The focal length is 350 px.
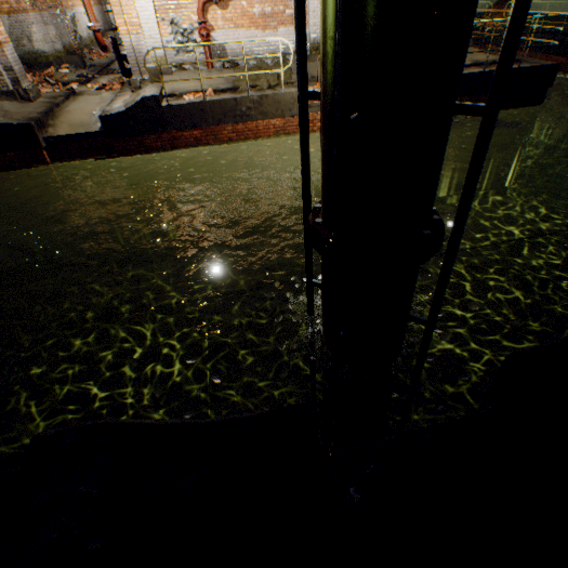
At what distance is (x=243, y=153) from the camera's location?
35.7ft

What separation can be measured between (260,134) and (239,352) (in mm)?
6555

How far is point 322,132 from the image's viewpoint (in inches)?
106

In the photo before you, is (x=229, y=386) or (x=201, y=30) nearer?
(x=229, y=386)

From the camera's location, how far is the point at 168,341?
1017 centimetres

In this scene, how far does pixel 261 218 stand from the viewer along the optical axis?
40.8 ft

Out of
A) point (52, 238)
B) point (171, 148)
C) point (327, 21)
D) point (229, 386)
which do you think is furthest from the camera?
point (52, 238)

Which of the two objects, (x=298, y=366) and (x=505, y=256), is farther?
(x=505, y=256)

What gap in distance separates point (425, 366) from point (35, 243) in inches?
487

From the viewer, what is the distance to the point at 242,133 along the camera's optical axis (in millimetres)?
10495

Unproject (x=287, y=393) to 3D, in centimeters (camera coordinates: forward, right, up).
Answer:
(856, 10, -268)

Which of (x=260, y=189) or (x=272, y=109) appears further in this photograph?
(x=260, y=189)

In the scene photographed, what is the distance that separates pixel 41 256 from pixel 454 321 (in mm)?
13259

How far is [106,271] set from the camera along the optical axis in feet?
39.0

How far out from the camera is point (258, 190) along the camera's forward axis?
38.5ft

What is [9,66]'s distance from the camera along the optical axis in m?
10.4

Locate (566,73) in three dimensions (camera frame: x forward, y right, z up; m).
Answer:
(15.08, 12.91, 9.63)

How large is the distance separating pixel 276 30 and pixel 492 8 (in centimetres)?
1783

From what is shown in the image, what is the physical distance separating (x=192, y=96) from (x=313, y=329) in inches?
333

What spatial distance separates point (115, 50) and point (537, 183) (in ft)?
59.2

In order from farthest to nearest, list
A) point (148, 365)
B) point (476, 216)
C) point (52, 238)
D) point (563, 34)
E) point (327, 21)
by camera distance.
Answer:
point (563, 34) > point (476, 216) > point (52, 238) > point (148, 365) > point (327, 21)

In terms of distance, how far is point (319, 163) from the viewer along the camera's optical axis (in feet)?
37.3

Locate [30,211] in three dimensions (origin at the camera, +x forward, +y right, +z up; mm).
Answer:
(10807, -7640, 2202)
